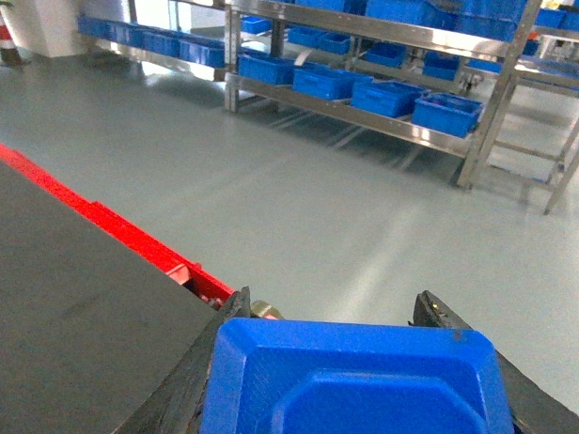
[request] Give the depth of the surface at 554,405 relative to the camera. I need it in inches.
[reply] 2.3 in
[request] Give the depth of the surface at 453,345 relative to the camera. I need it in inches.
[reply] 2.7 in
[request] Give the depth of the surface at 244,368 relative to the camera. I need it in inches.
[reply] 2.6 in
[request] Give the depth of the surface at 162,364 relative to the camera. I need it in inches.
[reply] 15.4 in
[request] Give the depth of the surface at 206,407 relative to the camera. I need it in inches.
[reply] 2.4 in
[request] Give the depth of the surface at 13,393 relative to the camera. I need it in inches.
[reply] 13.8 in
